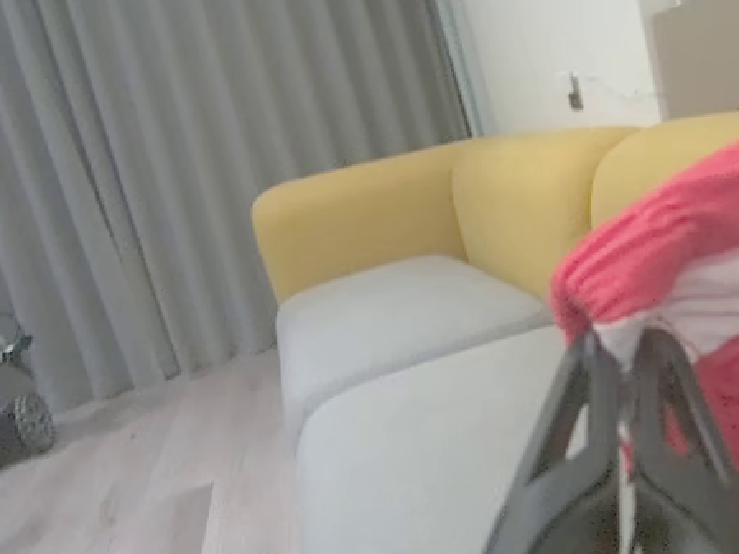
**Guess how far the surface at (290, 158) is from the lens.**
It's roughly 3.575 metres from the lens.

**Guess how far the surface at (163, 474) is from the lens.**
It's roughly 2.477 metres from the lens.

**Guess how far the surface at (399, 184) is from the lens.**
It's roughly 2.730 metres from the lens.

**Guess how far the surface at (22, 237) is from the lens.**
It's roughly 3.509 metres from the lens.

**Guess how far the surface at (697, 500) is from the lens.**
It's roughly 0.071 metres from the lens.

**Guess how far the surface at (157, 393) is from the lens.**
It's roughly 3.456 metres from the lens.

